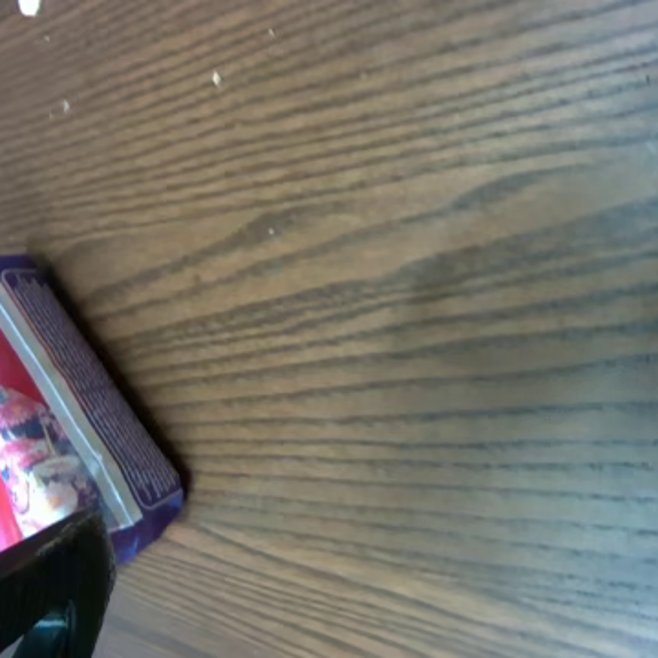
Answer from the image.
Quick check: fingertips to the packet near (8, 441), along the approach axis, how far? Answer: 3.7 in
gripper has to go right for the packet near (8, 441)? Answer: no
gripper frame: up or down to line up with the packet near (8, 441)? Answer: down
